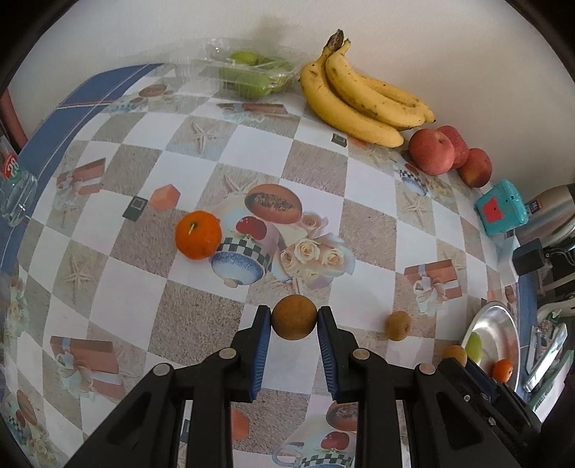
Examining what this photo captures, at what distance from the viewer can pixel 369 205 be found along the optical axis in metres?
0.22

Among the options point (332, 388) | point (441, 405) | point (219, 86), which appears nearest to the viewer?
point (441, 405)

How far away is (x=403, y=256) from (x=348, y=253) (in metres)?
0.07

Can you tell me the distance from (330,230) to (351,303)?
0.07 meters

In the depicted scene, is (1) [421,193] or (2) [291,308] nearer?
(2) [291,308]

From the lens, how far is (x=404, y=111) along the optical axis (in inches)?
8.77

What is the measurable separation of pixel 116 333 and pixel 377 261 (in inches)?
9.68

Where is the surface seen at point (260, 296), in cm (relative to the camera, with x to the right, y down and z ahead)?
(-2.5, 3.4, 17.1)

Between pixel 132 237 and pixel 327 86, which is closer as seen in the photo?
pixel 132 237

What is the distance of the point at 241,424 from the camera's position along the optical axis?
13.1cm

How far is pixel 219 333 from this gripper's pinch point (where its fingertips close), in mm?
65

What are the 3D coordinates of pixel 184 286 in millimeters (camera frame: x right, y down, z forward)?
(-85, 26, 160)

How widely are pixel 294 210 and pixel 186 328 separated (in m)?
0.14

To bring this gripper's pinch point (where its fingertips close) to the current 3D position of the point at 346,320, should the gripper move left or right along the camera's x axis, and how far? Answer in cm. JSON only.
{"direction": "right", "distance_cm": 4.8}

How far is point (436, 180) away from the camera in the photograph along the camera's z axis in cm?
28.3

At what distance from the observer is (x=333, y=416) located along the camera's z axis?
147 millimetres

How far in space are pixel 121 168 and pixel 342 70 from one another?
29.0 cm

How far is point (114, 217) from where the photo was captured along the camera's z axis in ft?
0.53

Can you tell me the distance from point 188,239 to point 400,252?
20.1cm

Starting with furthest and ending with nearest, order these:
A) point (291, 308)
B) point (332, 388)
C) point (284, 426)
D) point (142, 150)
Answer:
point (142, 150)
point (284, 426)
point (291, 308)
point (332, 388)

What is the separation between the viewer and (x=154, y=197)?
0.580ft

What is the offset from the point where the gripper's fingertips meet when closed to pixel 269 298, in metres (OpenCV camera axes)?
(-0.017, 0.001, 0.042)

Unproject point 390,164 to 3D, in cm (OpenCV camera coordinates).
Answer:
(13.4, -12.0, 25.9)

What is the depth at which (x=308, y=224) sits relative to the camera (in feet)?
0.66

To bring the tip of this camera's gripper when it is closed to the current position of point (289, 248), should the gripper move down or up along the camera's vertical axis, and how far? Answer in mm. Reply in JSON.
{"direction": "up", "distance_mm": 39}

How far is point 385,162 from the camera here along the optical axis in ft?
0.84

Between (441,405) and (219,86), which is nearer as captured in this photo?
(441,405)
